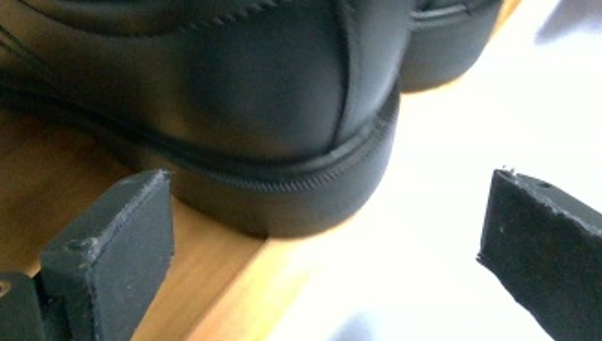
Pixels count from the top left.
[request] Please tell me the depth of the spot at pixel (350, 264) as seen from the camera. Round it.
[reply] 14 cm
[request] Please tell me the depth of the spot at pixel (479, 266) as seen from the camera. Round it.
[reply] 14 cm
[request] Please tell me the depth of the spot at pixel (446, 268) as seen from the camera. Round it.
[reply] 14 cm
[request] Please tell me the depth of the spot at pixel (532, 218) as seen from the camera. Round it.
[reply] 7 cm
[request] Please tell me the depth of the spot at pixel (74, 39) as seen from the camera. Round it.
[reply] 10 cm
[request] Please tell me the depth of the spot at pixel (234, 249) as seen from the camera. Round it.
[reply] 14 cm
[request] What's the distance from my viewpoint to the spot at pixel (253, 141)? Round it.
[reply] 11 cm
